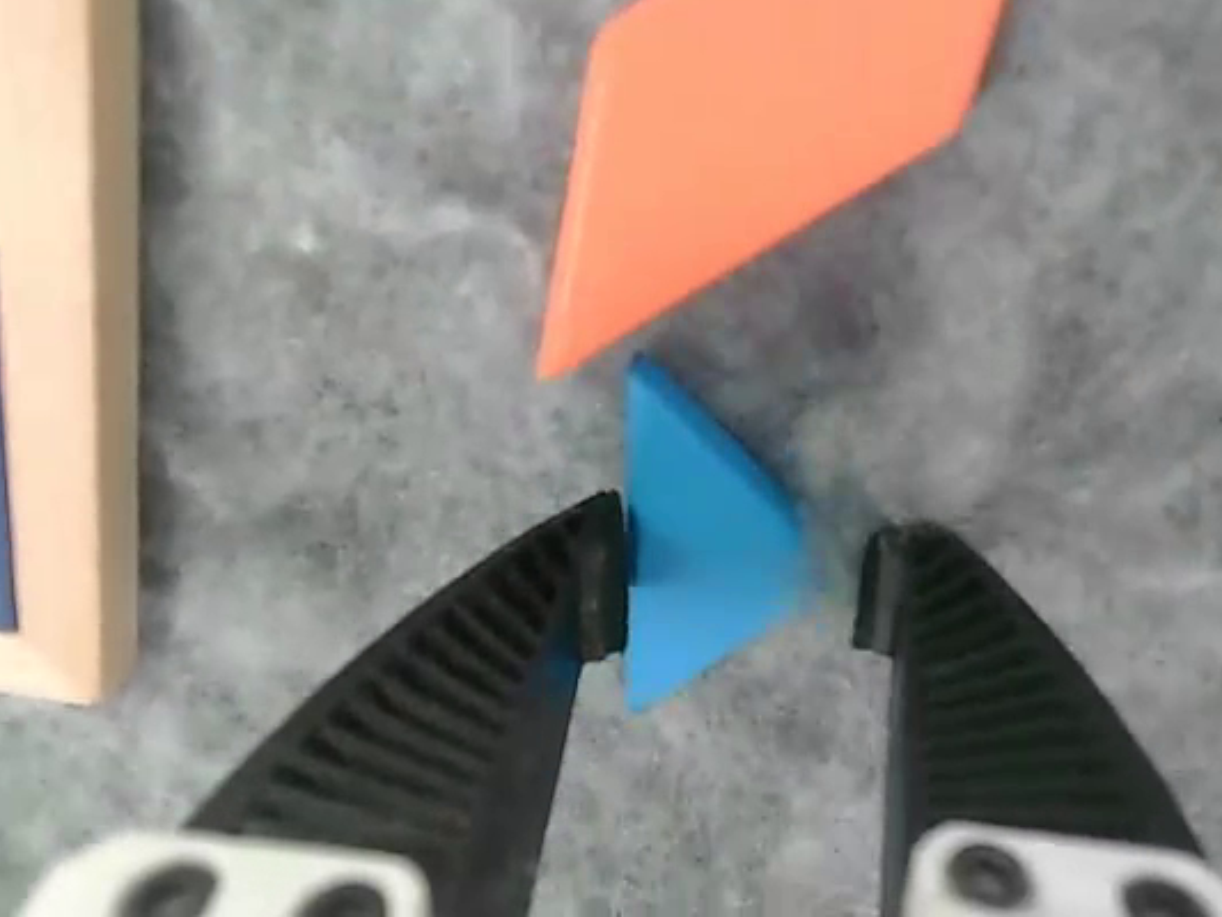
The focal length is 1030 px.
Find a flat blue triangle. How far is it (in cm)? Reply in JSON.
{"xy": [693, 505], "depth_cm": 11.5}
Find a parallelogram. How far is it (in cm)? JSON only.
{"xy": [799, 72], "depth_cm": 9.3}
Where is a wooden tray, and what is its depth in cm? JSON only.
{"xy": [49, 273], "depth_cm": 10.2}
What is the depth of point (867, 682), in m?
0.135
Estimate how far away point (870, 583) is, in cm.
11.7
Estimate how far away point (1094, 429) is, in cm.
11.9
